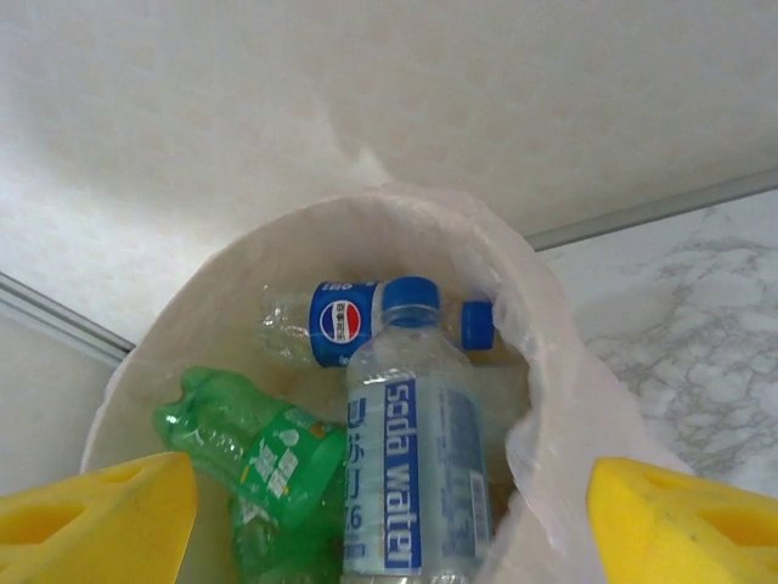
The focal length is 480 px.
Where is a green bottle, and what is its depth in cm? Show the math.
Location: (274, 455)
Endpoints: (237, 493), (285, 403)
Apparent size = sqrt((285 - 237)^2 + (493 - 403)^2) = 102 px
Real size: about 5.3 cm
Depth = focal length * real size / apparent size = 480 * 5.3 / 102 = 24.9 cm
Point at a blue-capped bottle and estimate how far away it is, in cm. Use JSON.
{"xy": [417, 492], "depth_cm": 19.1}
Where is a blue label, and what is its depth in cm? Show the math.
Location: (342, 304)
Endpoints: (343, 282), (343, 365)
Apparent size = 365 - 282 = 83 px
Real size: about 5.3 cm
Depth = focal length * real size / apparent size = 480 * 5.3 / 83 = 30.7 cm
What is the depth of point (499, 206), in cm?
56.2
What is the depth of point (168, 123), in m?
0.467
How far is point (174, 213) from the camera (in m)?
0.573
